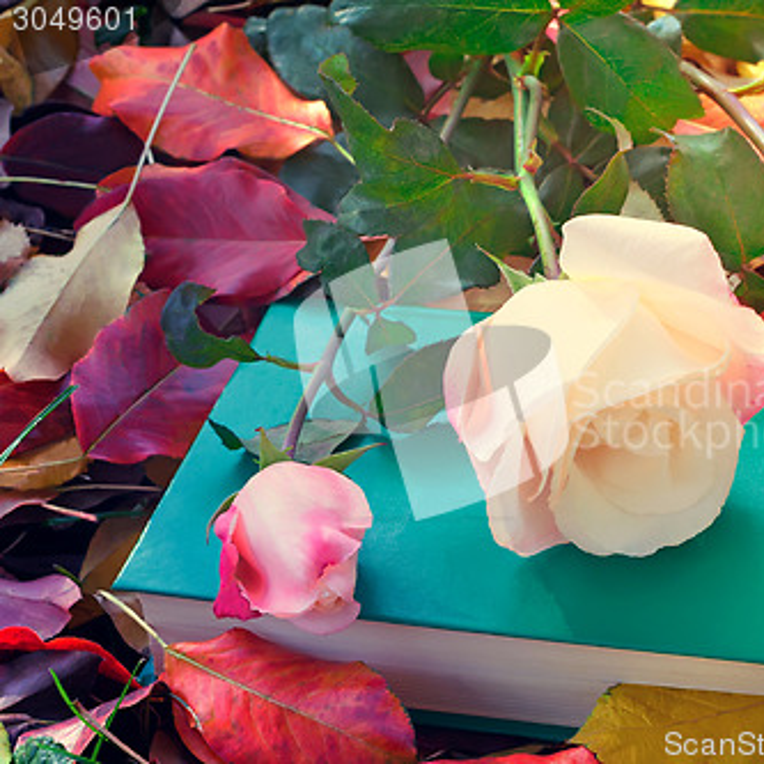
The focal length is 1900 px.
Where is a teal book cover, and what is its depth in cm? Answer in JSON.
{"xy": [563, 590], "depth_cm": 48.7}
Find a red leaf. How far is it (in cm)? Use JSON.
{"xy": [219, 228], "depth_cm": 59.0}
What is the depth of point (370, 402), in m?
0.52
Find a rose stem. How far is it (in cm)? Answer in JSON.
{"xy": [526, 159], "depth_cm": 51.2}
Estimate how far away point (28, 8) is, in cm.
64.9
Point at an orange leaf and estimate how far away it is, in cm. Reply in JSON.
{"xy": [209, 99], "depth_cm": 61.6}
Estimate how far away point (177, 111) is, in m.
0.61
